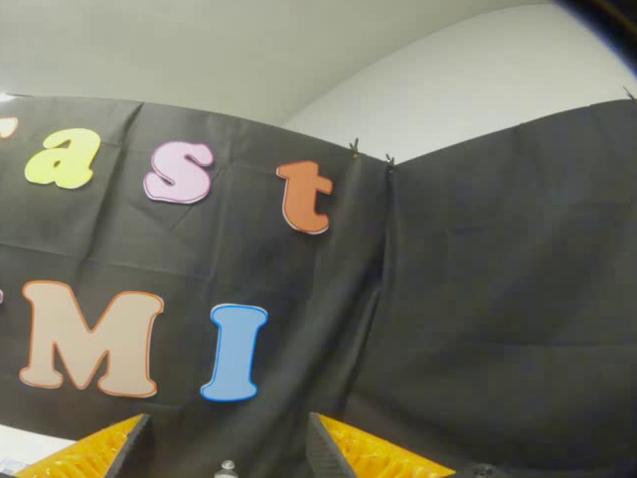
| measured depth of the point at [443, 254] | 912 mm |
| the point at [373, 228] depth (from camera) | 1126 mm |
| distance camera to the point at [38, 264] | 584 mm |
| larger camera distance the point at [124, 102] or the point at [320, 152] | the point at [320, 152] |
